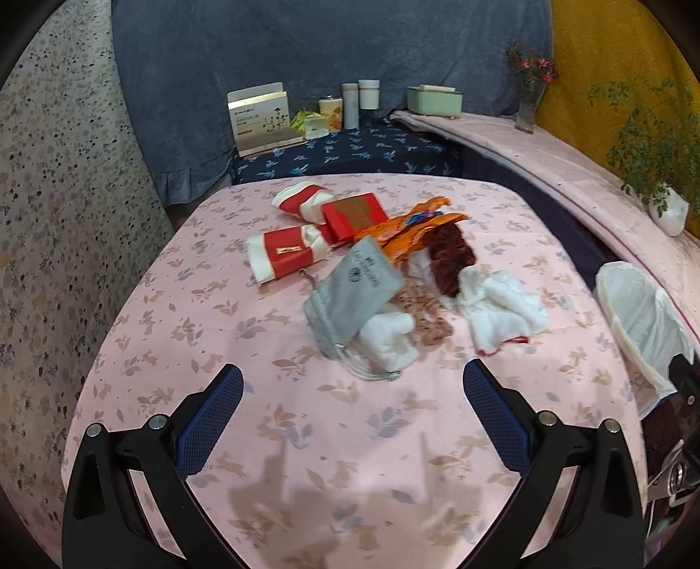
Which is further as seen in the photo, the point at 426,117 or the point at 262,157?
the point at 426,117

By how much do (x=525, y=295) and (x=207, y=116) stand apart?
3.266 feet

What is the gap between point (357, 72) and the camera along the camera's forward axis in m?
0.79

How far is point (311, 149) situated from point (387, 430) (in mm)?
779

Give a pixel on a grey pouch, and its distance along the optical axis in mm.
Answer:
(354, 293), 224 mm

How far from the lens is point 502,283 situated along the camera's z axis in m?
0.24

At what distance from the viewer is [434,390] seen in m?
0.21

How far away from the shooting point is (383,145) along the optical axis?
771 millimetres

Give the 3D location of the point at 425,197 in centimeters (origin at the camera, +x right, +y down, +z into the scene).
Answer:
(12.9, -15.2, 44.2)

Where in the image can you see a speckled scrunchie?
[426,315]

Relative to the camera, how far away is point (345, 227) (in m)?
0.33

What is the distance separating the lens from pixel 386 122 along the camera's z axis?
974 millimetres

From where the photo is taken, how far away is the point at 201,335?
0.857 ft

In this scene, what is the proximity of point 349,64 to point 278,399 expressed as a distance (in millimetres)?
1079

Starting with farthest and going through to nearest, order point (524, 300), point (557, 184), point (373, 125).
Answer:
point (373, 125) > point (557, 184) > point (524, 300)

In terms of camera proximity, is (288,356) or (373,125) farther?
(373,125)

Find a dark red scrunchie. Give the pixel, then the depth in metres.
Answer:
[450,258], 0.259 metres

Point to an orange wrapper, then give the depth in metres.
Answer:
[411,230], 0.257 metres

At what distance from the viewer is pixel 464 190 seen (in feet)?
1.54

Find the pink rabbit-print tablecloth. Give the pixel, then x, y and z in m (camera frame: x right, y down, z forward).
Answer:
(306, 437), at (-0.036, 0.122, 0.188)

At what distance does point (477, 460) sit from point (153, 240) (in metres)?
0.88

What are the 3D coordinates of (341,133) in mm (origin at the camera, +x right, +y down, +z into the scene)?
(-37, -556, 881)
